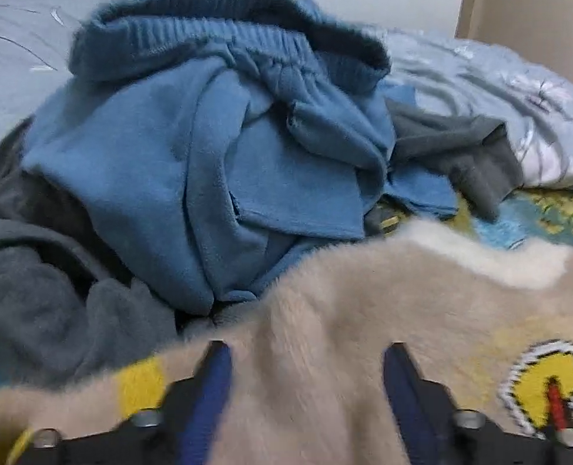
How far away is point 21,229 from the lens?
0.126m

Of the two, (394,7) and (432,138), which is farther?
(394,7)

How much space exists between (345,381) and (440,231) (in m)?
0.117

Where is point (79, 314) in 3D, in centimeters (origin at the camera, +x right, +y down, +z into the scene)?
(-8.2, 3.1, 12.4)

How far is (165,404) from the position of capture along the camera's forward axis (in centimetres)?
8.0

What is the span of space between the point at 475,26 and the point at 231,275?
3.454 m

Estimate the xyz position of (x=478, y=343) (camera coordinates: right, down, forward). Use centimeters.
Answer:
(9.5, 5.4, 15.5)

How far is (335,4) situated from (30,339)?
5.299ft

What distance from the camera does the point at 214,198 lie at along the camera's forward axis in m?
0.154

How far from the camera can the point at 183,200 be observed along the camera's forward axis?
6.13 inches

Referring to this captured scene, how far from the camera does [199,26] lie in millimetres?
159

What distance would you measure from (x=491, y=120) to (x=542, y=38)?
259.7 centimetres

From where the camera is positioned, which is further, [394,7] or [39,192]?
[394,7]

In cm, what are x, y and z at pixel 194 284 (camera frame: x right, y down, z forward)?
(-4.3, 2.4, 16.4)

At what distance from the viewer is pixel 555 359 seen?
0.508ft

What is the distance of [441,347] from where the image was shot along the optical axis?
0.491 ft

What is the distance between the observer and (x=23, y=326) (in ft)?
0.346

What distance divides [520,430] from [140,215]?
0.669 ft

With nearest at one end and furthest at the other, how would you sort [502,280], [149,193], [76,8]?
[149,193] < [502,280] < [76,8]

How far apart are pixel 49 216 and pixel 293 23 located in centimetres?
17.7

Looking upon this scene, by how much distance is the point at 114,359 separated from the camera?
12.6 cm

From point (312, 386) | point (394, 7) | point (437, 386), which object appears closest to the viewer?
point (437, 386)
